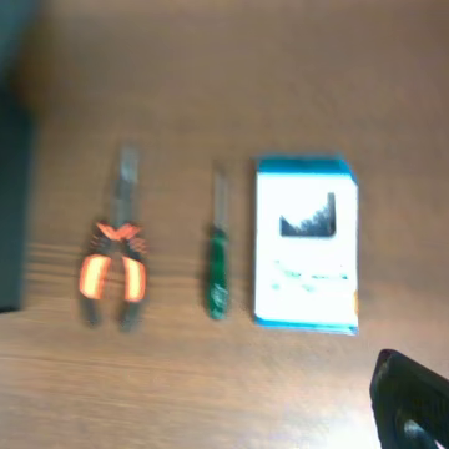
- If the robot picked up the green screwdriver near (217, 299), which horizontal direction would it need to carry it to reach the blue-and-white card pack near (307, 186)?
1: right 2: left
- 1
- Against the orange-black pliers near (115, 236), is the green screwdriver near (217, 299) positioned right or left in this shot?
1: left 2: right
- 2
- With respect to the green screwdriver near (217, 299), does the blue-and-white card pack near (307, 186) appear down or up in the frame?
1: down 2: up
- 2
